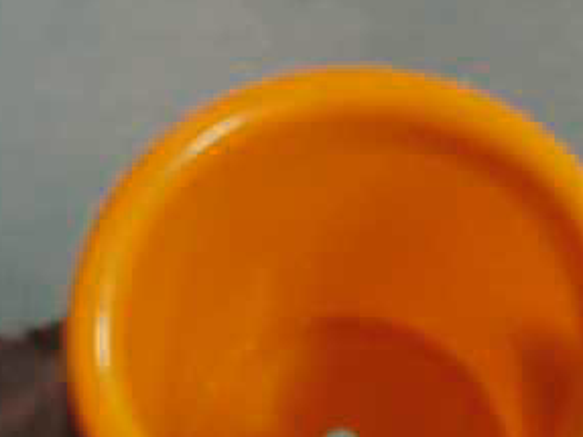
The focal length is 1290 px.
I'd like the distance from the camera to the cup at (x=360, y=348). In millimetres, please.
163

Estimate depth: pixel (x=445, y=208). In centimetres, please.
14.5

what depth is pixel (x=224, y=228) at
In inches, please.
5.7

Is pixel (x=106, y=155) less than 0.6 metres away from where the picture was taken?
Yes

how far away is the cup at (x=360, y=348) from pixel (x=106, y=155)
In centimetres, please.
11.8

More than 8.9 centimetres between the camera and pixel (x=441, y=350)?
Yes

